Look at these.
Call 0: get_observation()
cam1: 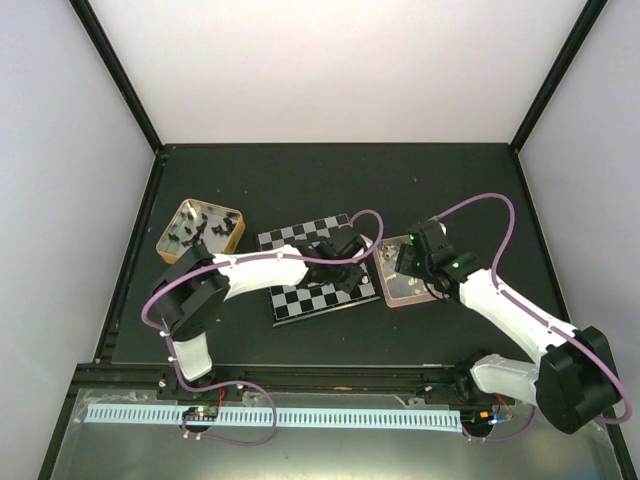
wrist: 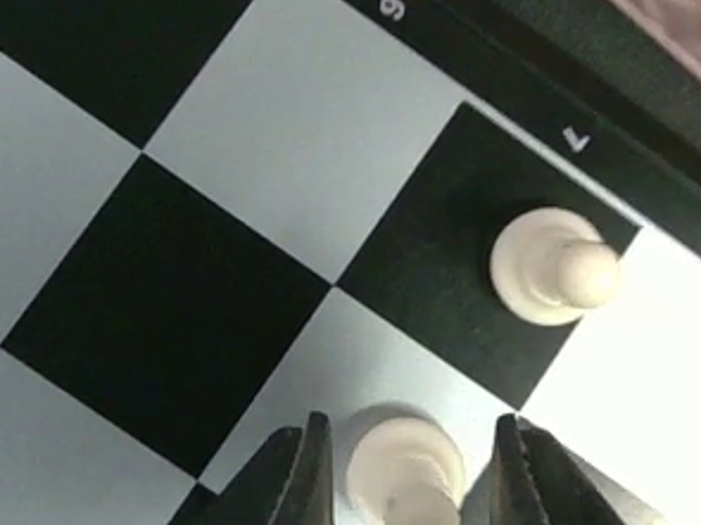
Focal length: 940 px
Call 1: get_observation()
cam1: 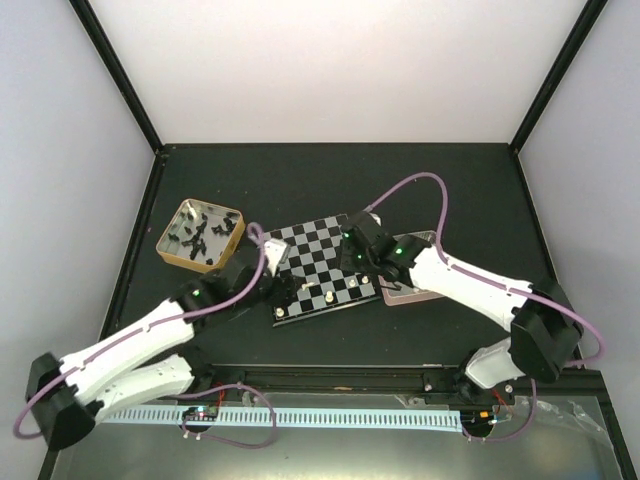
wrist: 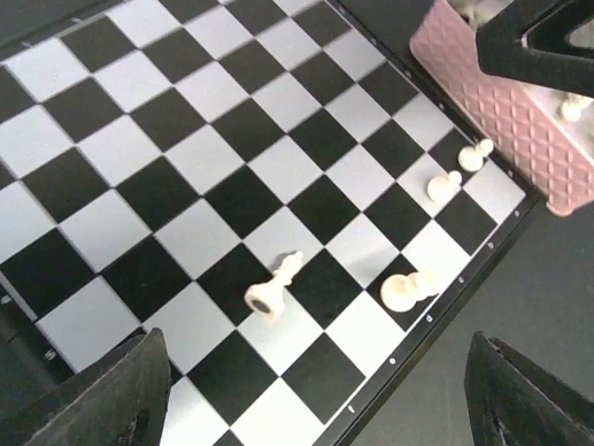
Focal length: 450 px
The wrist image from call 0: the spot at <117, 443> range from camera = 128 mm
